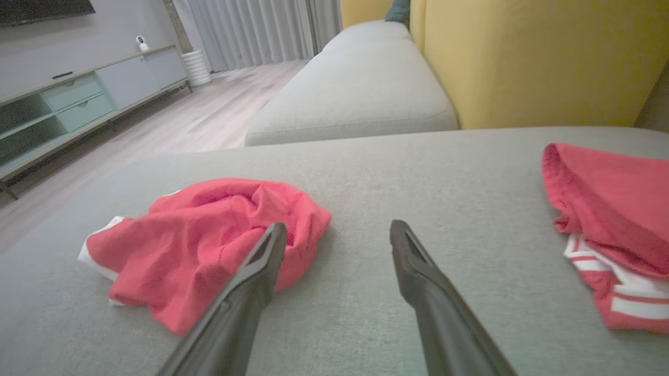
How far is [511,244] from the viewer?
0.23m

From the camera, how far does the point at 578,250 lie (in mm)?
206

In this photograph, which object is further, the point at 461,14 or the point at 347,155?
the point at 461,14

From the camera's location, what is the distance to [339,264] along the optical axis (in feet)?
0.79

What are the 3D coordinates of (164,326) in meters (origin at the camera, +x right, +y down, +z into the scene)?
(-0.155, 0.107, 0.229)

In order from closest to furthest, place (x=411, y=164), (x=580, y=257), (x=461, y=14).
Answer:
(x=580, y=257)
(x=411, y=164)
(x=461, y=14)

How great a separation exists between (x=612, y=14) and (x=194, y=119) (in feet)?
7.63

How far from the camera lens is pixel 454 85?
2.184 feet

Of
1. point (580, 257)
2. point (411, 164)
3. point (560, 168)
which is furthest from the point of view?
point (411, 164)

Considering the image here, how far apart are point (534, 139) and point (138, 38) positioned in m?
3.55

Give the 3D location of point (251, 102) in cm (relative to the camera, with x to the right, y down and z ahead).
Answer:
(-71.2, -91.3, 217.7)

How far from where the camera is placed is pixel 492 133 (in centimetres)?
40.3

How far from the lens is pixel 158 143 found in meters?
1.74

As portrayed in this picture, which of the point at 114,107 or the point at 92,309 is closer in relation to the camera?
the point at 92,309

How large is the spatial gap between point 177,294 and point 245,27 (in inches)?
162.43

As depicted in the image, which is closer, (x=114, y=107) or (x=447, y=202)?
(x=447, y=202)

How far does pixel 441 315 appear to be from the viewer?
0.221 ft

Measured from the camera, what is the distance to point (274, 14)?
125.91 inches

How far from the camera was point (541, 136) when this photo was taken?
1.226 feet

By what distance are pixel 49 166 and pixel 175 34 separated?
200.8 cm

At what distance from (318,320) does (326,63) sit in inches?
43.79

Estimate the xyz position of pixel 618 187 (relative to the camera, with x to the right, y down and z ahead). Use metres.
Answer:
(0.247, -0.019, 0.212)

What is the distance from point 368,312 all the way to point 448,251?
92 millimetres
